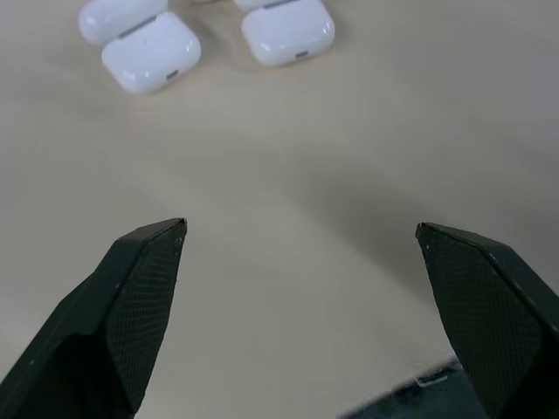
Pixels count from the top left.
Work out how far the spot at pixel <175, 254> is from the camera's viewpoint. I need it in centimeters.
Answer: 9.1 cm
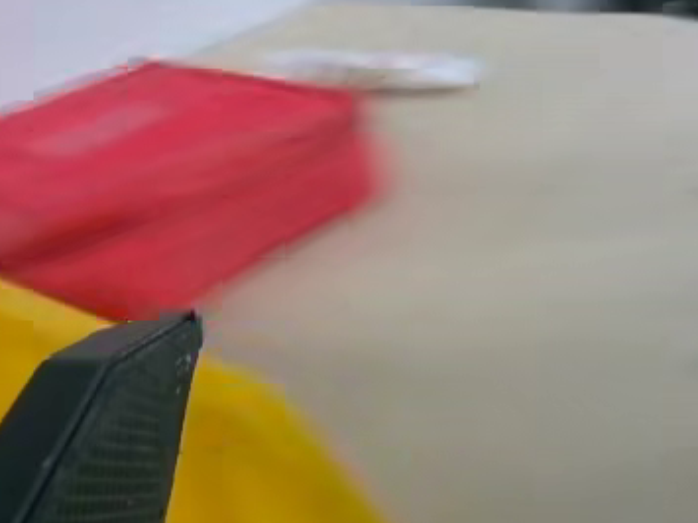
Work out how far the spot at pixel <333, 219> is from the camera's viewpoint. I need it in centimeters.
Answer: 43.2 cm
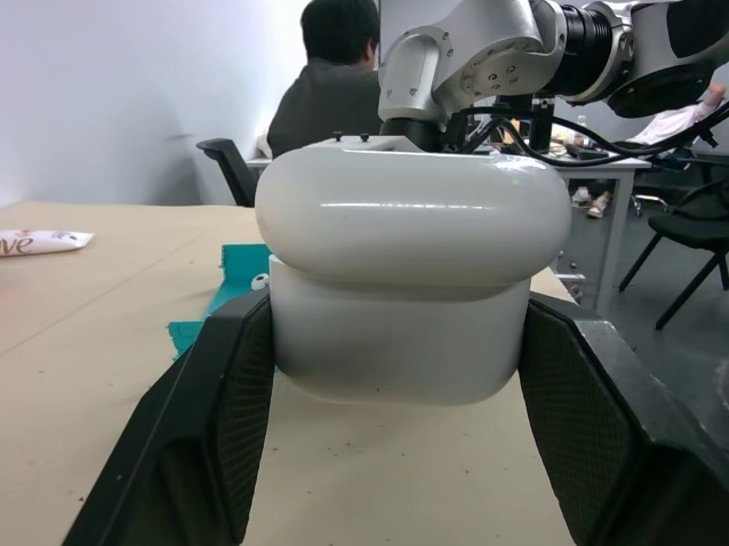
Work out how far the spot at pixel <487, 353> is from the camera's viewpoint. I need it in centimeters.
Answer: 8.3 cm
